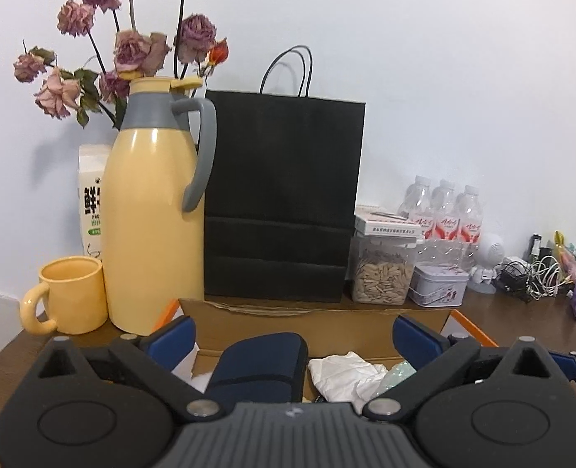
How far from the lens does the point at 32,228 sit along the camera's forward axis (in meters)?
0.559

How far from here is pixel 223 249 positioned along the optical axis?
0.485 meters

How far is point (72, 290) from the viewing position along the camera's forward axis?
30.6cm

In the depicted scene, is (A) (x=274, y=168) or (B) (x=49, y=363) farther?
(A) (x=274, y=168)

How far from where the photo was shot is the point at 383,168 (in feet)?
1.931

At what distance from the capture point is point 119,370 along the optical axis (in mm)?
79

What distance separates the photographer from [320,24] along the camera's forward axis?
0.511 metres

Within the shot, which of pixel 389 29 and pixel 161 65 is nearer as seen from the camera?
pixel 161 65

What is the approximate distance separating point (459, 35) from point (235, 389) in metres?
0.780

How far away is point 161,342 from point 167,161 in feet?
0.865

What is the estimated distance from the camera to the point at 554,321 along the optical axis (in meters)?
0.441

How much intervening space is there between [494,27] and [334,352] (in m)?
0.822

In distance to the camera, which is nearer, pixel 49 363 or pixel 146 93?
pixel 49 363

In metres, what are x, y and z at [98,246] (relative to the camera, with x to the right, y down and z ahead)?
(-0.283, 0.017, 0.402)

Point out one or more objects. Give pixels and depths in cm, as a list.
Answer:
- yellow mug (71, 296): 30.6 cm
- seed jar (382, 275): 49.5 cm
- dark blue case (259, 362): 20.4 cm
- black paper bag (284, 197): 47.7 cm
- small tin (442, 290): 50.0 cm
- yellow jug (151, 230): 32.4 cm

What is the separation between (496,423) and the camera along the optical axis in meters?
0.044

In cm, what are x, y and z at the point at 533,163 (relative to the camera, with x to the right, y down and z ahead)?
(63.6, -19.0, 60.2)

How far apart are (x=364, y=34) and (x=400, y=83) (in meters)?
0.127
